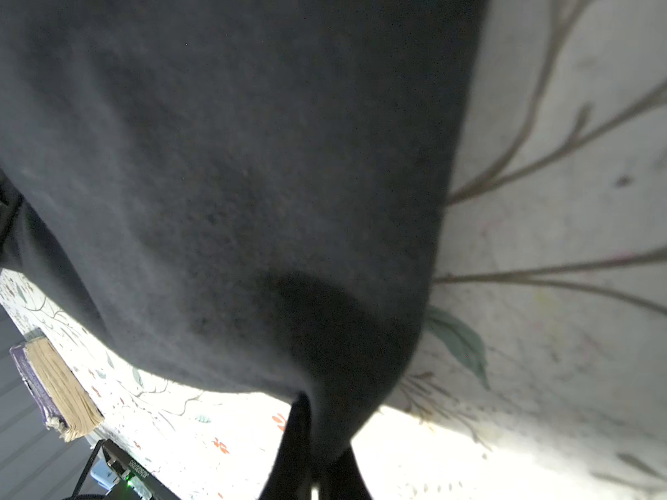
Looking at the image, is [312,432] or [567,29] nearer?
[567,29]

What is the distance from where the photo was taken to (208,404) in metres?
0.17

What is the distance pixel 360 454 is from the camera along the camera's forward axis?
0.367 ft

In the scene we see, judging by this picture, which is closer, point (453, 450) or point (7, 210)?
point (453, 450)

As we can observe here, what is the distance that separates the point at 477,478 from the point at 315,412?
0.05 m

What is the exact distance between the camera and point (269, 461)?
6.17 inches

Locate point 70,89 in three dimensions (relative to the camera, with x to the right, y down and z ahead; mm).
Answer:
(-61, -35, 61)

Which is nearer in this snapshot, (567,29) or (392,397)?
(567,29)

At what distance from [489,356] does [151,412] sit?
10.89 inches

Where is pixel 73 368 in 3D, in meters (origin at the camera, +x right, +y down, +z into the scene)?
(-0.316, 0.134, 0.325)

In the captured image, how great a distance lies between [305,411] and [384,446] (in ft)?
0.13

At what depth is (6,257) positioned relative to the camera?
0.464ft

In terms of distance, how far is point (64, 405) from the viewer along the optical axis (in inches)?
13.06

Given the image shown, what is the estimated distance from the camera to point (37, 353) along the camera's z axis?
321mm

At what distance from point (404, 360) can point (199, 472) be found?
258 mm

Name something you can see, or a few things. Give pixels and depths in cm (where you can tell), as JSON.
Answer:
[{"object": "black cloth", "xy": [234, 173]}, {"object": "purple book", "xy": [52, 381], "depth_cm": 32.6}]

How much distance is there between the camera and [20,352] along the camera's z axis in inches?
14.34

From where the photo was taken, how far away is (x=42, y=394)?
371 mm
